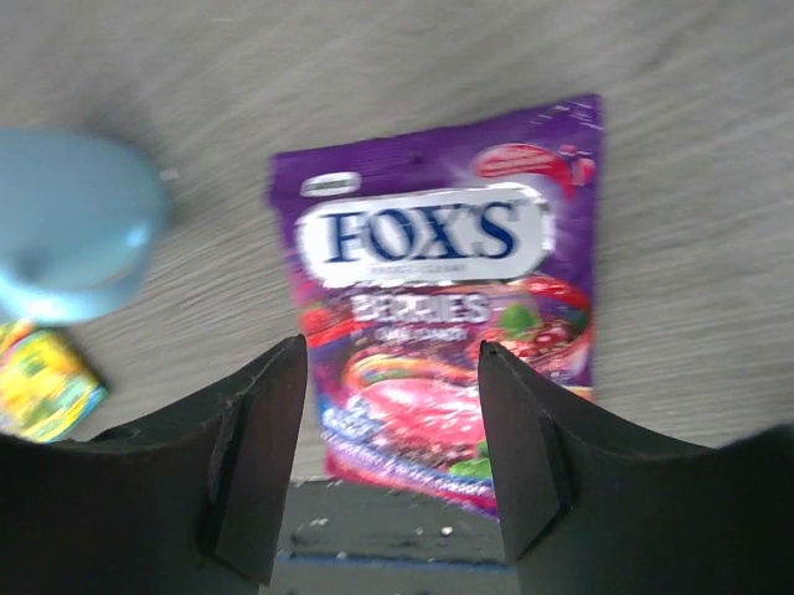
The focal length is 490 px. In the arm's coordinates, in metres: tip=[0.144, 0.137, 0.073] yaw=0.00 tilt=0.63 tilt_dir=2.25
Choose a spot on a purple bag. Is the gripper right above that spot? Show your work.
Purple bag: pixel (434, 242)
Where the gripper would land: (435, 308)
Error right in the image ≈ -0.003 m
Error up in the image ≈ 0.024 m
Image right, in the arm's axes = (cos(yaw), sin(yaw)) = (cos(0.00), sin(0.00)) = (1.000, 0.000)
Image up, in the arm's axes = (-sin(yaw), cos(yaw)) = (0.000, 1.000)
Move = error right · image right + error up · image up = -0.003 · (1.000, 0.000) + 0.024 · (0.000, 1.000) = (-0.003, 0.024) m
Goal = tip + move = (0.144, 0.137) + (-0.003, 0.024) = (0.141, 0.161) m
Distance to move = √((-0.003)² + 0.024²) = 0.024 m
Lined up (within 0.02 m)? 0.024 ≥ 0.02, so no
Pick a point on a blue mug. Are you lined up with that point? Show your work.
Blue mug: pixel (83, 198)
Where the gripper would land: (435, 308)
Error right in the image ≈ -0.154 m
Error up in the image ≈ 0.032 m
Image right, in the arm's axes = (cos(yaw), sin(yaw)) = (cos(0.00), sin(0.00)) = (1.000, 0.000)
Image up, in the arm's axes = (-sin(yaw), cos(yaw)) = (0.000, 1.000)
Move = error right · image right + error up · image up = -0.154 · (1.000, 0.000) + 0.032 · (0.000, 1.000) = (-0.154, 0.032) m
Goal = tip + move = (0.144, 0.137) + (-0.154, 0.032) = (-0.010, 0.169) m
Distance to move = √((-0.154)² + 0.032²) = 0.157 m
Lined up (within 0.02 m)? 0.157 ≥ 0.02, so no
